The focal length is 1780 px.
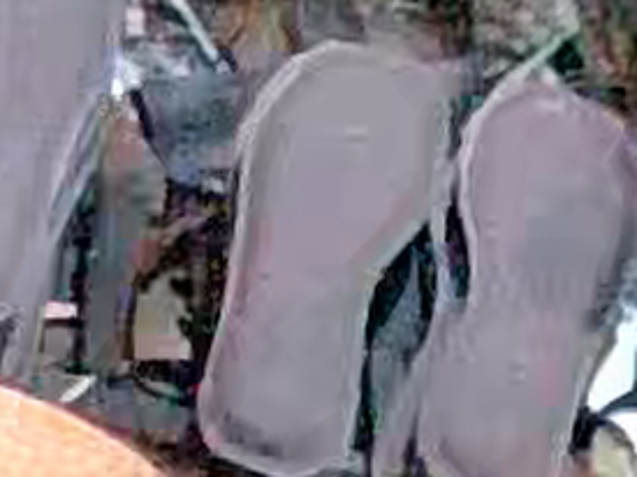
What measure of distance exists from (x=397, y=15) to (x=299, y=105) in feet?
0.361

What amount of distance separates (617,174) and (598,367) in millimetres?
112

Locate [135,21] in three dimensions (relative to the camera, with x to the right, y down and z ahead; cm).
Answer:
(-9.6, -11.3, 93.3)

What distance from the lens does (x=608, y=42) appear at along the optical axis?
0.940 meters

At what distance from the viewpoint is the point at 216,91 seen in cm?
89.8

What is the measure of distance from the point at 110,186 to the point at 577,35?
26.1cm

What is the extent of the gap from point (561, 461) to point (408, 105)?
0.622 feet

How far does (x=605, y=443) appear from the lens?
2.742 feet

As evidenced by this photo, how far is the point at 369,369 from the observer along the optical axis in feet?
2.680

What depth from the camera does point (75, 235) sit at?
0.843m

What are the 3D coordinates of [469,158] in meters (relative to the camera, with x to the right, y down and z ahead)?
(0.072, -0.038, 0.875)

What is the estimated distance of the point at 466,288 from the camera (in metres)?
0.836

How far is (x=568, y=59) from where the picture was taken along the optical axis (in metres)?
0.933

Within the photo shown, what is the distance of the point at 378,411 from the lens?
809mm

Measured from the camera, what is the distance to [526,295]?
83.1 cm

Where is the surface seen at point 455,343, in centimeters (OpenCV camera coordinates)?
(6.1, 4.8, 81.7)

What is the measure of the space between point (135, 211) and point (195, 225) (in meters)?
0.029
